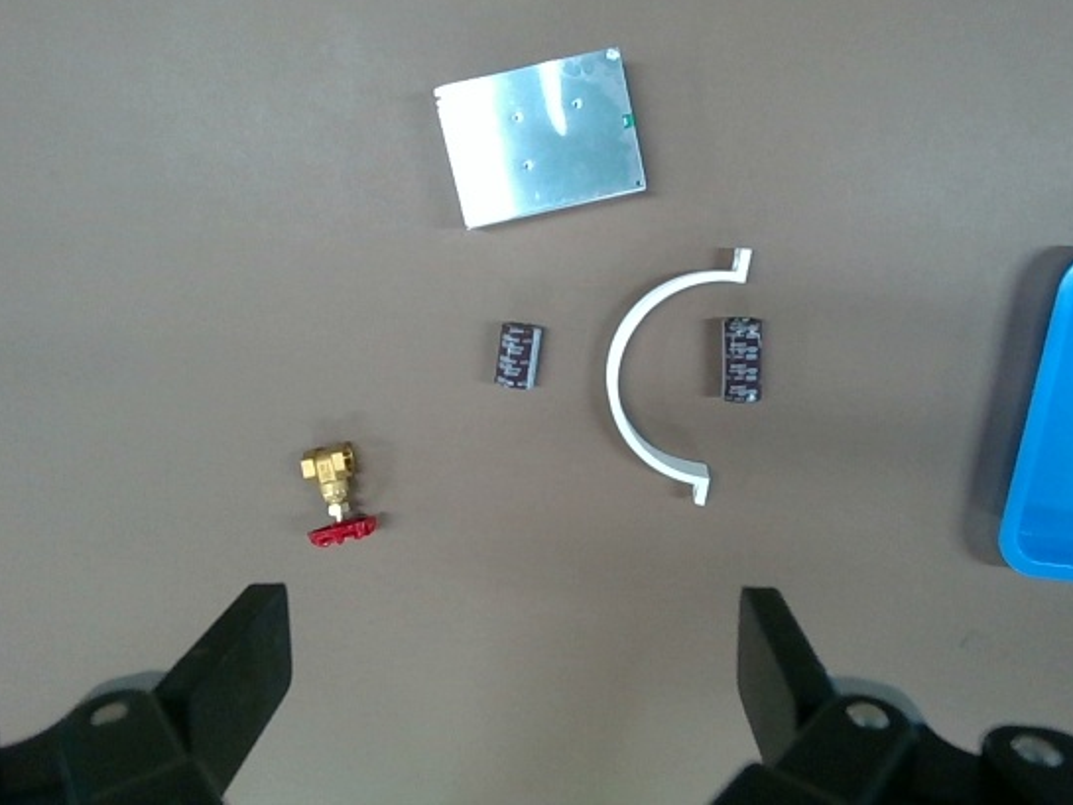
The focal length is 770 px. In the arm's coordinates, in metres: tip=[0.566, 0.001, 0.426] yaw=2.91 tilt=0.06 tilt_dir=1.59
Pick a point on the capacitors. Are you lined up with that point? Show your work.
Capacitors: pixel (518, 353)
Spot straight below the gripper: (540, 346)
Offset right in the picture ~ -0.016 m
Offset up in the picture ~ -0.005 m
Picture right, in the arm's axes = (cos(yaw), sin(yaw)) = (cos(2.91), sin(2.91)) = (-0.973, 0.230)
Picture up, in the arm's axes = (-sin(yaw), cos(yaw)) = (-0.230, -0.973)
Move = offset right * picture right + offset up * picture up = -0.016 * (-0.973, 0.230) + (-0.005) * (-0.230, -0.973) = (0.017, 0.001) m
Goal = tip + move = (0.566, 0.001) + (0.017, 0.001) = (0.583, 0.002) m
Length of the move = sqrt(0.017**2 + 0.001**2) = 0.017 m
Lined up (within 0.02 m)? 0.017 < 0.02, so yes
